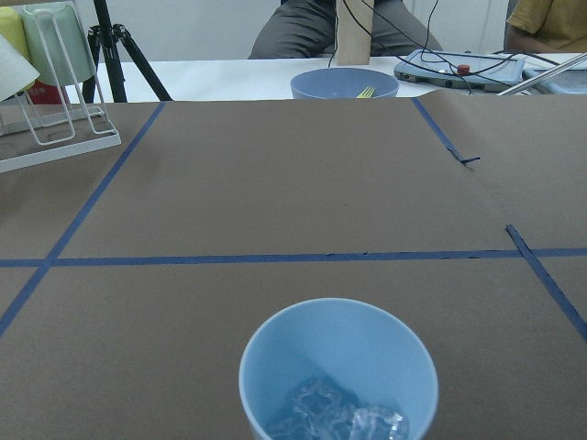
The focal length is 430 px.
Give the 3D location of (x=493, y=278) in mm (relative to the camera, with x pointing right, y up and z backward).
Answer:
(157, -44, -335)

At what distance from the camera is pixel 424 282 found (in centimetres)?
33.1

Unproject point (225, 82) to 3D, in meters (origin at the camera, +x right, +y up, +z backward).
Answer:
(-0.180, 0.368, -1.118)

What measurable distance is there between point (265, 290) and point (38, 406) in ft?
0.527

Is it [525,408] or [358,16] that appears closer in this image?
[525,408]

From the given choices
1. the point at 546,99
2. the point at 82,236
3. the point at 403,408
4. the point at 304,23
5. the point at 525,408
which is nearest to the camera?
the point at 403,408

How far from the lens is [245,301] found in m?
0.318

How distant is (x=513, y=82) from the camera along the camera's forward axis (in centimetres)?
98.0

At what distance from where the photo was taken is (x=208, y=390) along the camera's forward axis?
257 mm

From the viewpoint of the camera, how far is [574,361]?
26.9 centimetres

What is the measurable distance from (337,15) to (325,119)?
699mm

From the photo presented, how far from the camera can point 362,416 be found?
0.225 metres

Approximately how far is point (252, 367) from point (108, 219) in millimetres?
262

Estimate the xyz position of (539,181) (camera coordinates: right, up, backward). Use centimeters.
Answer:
(26.3, 4.4, -45.6)

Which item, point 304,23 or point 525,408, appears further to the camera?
point 304,23

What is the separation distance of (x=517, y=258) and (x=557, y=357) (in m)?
0.102

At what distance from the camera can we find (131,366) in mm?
273

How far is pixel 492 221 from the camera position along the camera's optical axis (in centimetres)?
39.8

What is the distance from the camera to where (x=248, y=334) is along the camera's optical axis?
0.959 ft

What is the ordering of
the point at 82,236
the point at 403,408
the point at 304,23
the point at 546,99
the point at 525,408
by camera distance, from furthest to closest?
1. the point at 304,23
2. the point at 546,99
3. the point at 82,236
4. the point at 525,408
5. the point at 403,408

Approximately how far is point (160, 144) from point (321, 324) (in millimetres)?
401

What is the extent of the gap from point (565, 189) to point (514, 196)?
0.061 meters

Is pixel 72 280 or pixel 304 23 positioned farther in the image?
pixel 304 23
